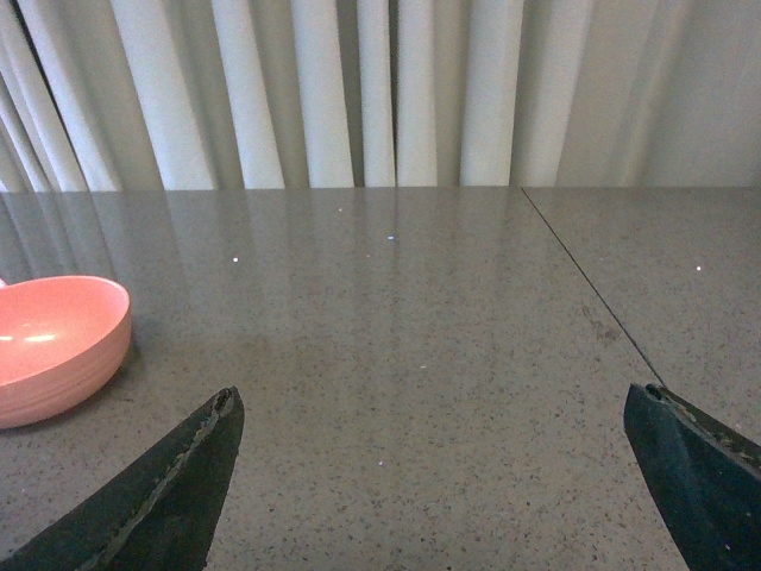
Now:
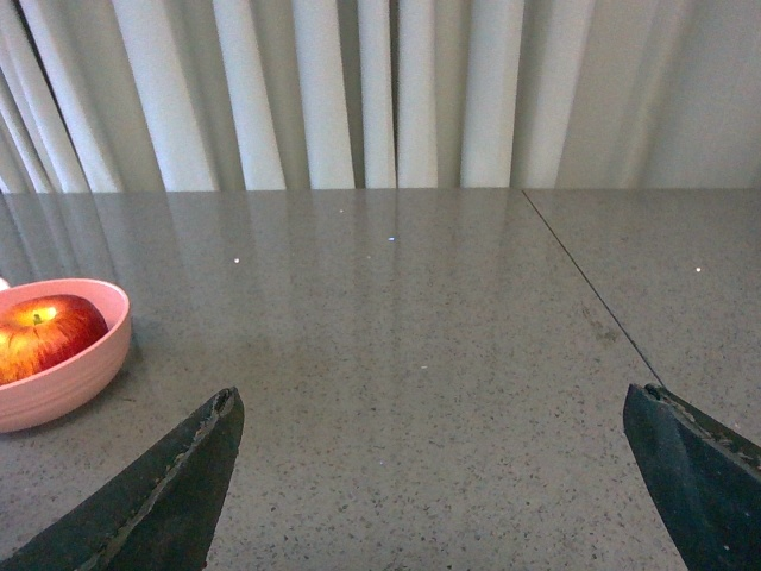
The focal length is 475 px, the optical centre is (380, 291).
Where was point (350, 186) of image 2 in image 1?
[349, 184]
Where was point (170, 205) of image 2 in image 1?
[169, 204]
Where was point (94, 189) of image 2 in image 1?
[92, 188]
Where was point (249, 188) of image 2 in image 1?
[247, 187]
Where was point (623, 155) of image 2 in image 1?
[623, 154]
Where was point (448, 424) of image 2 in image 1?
[448, 423]
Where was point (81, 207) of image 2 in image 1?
[79, 206]
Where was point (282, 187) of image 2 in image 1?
[281, 186]
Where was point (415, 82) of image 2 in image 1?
[414, 81]
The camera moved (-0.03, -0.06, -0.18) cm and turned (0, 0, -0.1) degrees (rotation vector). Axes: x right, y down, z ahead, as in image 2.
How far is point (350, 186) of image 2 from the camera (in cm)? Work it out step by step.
In image 1: (349, 184)
Lens distortion: small
Corrected for the turn = (349, 184) rotated by (0, 0, 0.1) degrees = (349, 184)
Disparity in y = 184 - 186 = -2 px, too small to triangulate
Depth ≈ 72.2 cm
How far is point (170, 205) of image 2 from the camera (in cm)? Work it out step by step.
In image 1: (169, 204)
Lens distortion: small
Corrected for the turn = (169, 204) rotated by (0, 0, 0.1) degrees = (169, 204)
Disparity in x = 169 - 170 = -1 px, too small to triangulate
Depth ≈ 67.5 cm
